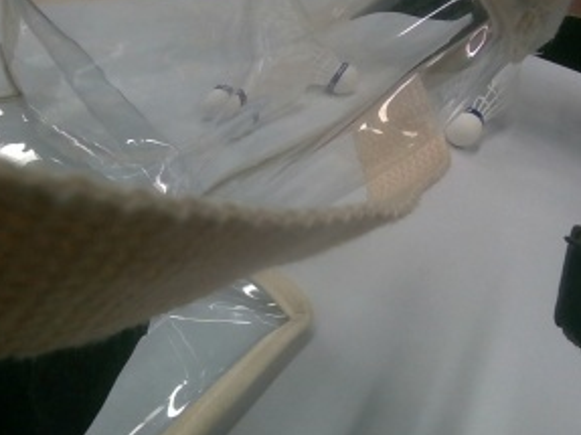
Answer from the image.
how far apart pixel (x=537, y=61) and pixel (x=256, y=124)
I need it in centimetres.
I get 42.8 cm.
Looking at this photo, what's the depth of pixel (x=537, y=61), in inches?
21.0 in, roughly.
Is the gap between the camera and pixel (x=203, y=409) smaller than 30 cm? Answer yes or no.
yes
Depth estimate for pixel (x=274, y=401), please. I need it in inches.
Estimated at 6.3 in.
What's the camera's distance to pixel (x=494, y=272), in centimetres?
The depth is 23.0 cm.
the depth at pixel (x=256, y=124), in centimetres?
It's roughly 29.7 cm from the lens.
